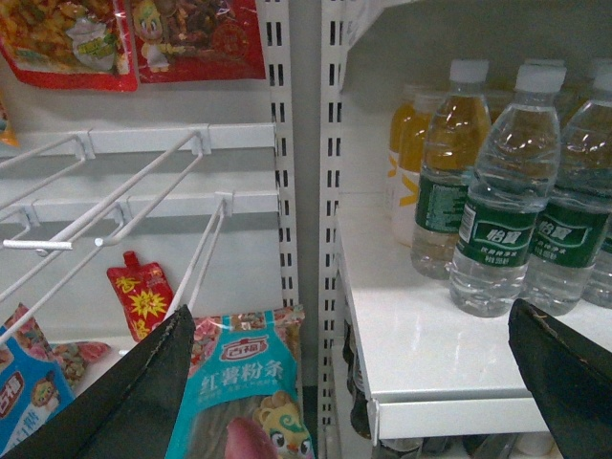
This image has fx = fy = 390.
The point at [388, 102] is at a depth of 52.2 centimeters.
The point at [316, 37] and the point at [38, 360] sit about 50.7 centimeters from each other.
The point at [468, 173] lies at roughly 36.5 centimeters from the camera.
